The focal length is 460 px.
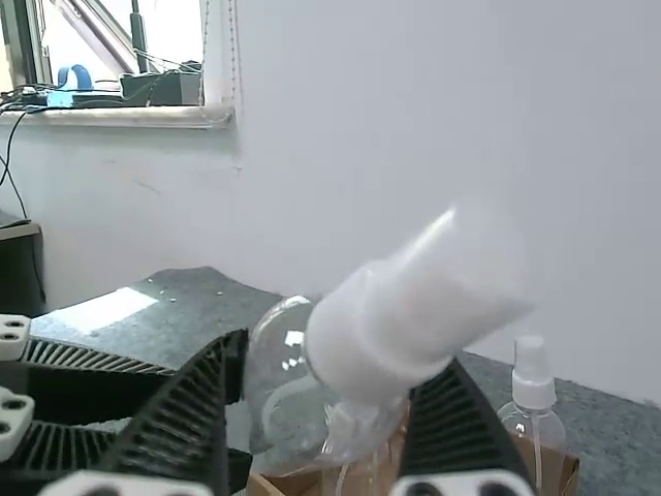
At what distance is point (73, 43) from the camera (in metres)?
1.128

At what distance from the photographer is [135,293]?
2.256ft

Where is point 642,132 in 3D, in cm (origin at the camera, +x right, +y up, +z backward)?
(25.5, 9.8, -39.4)

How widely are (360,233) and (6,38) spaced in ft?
3.856

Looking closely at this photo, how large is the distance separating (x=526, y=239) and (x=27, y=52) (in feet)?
4.302

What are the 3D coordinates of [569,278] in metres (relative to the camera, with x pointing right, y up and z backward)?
(0.223, -0.029, -0.456)

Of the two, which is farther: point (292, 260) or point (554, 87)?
point (292, 260)

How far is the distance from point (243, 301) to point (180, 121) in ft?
1.030

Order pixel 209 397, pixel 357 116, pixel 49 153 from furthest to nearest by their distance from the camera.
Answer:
pixel 49 153
pixel 357 116
pixel 209 397

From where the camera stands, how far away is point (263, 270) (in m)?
0.714

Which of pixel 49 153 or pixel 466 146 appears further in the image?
pixel 49 153

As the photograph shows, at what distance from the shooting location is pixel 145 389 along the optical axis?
0.502ft

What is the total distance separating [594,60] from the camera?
1.321ft

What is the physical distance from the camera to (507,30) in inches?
17.29

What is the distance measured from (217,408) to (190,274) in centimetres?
70.0

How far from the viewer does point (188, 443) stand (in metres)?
0.087

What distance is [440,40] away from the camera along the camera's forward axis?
1.582ft

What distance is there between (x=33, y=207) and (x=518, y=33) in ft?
3.847

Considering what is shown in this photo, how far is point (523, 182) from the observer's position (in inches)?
18.20

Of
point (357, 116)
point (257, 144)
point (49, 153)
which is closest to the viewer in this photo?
point (357, 116)

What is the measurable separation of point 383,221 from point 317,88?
189mm

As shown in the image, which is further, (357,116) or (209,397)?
(357,116)

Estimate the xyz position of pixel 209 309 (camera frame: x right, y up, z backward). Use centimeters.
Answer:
(-17.9, -8.3, -63.7)
